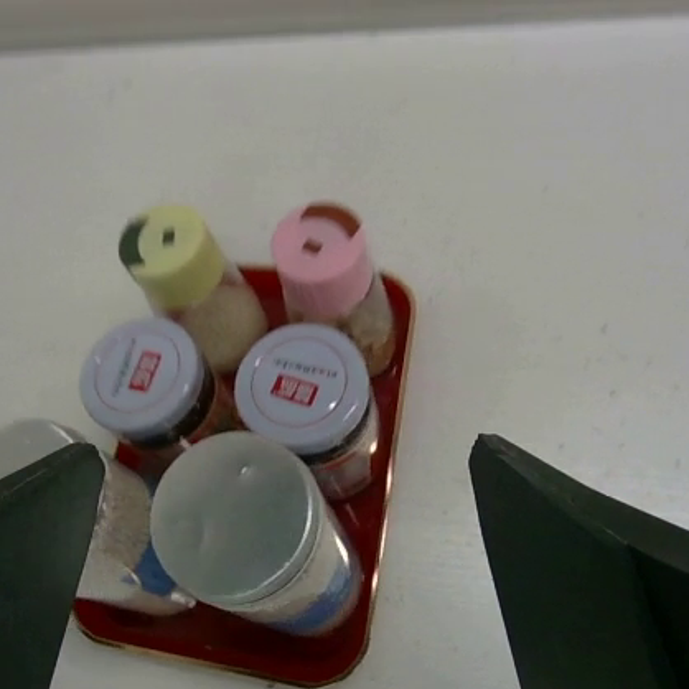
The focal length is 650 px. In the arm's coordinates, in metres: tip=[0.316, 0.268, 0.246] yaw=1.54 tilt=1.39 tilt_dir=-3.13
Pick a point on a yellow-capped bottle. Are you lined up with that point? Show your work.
Yellow-capped bottle: pixel (195, 289)
Spot straight below the gripper: (391, 611)
Error right in the picture ≈ -0.081 m
Error up in the picture ≈ 0.148 m
Picture right, in the arm's axes = (cos(yaw), sin(yaw)) = (cos(1.54), sin(1.54)) = (0.031, 1.000)
Picture up, in the arm's axes = (-sin(yaw), cos(yaw)) = (-1.000, 0.031)
Move = error right × picture right + error up × picture up = -0.081 × (0.031, 1.000) + 0.148 × (-1.000, 0.031) = (-0.151, -0.076) m
Goal = tip + move = (0.316, 0.268) + (-0.151, -0.076) = (0.165, 0.192) m
Distance to move = √((-0.151)² + (-0.076)²) = 0.169 m
Lined up (within 0.02 m)? 0.169 ≥ 0.02, so no
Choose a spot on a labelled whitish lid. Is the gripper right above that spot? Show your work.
Labelled whitish lid: pixel (300, 384)
Spot straight below the gripper: (391, 611)
Error right in the picture ≈ -0.024 m
Error up in the picture ≈ 0.082 m
Picture right, in the arm's axes = (cos(yaw), sin(yaw)) = (cos(1.54), sin(1.54)) = (0.031, 1.000)
Picture up, in the arm's axes = (-sin(yaw), cos(yaw)) = (-1.000, 0.031)
Move = error right × picture right + error up × picture up = -0.024 × (0.031, 1.000) + 0.082 × (-1.000, 0.031) = (-0.083, -0.021) m
Goal = tip + move = (0.316, 0.268) + (-0.083, -0.021) = (0.233, 0.247) m
Distance to move = √((-0.083)² + (-0.021)²) = 0.086 m
Lined up (within 0.02 m)? 0.086 ≥ 0.02, so no
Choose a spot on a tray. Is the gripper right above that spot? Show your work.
Tray: pixel (201, 635)
Spot straight below the gripper: (391, 611)
Error right in the picture ≈ -0.102 m
Error up in the picture ≈ -0.009 m
Picture right, in the arm's axes = (cos(yaw), sin(yaw)) = (cos(1.54), sin(1.54)) = (0.031, 1.000)
Picture up, in the arm's axes = (-sin(yaw), cos(yaw)) = (-1.000, 0.031)
Move = error right × picture right + error up × picture up = -0.102 × (0.031, 1.000) + (-0.009) × (-1.000, 0.031) = (0.006, -0.102) m
Goal = tip + move = (0.316, 0.268) + (0.006, -0.102) = (0.322, 0.166) m
Distance to move = √(0.006² + (-0.102)²) = 0.102 m
Lined up (within 0.02 m)? 0.102 ≥ 0.02, so no
